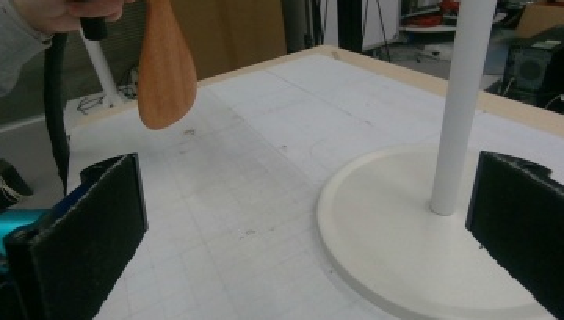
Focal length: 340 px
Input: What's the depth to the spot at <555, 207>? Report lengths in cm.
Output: It's roughly 6.7 cm from the lens.
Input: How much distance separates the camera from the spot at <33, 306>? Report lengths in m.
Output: 0.051 m.
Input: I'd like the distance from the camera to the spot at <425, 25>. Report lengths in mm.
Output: I'd estimate 3032 mm.
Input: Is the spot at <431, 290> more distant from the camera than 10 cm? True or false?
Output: true
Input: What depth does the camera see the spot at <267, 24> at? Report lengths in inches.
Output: 87.8 in or so.
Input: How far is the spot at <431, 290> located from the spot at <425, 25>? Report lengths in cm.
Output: It comes to 329.5 cm.
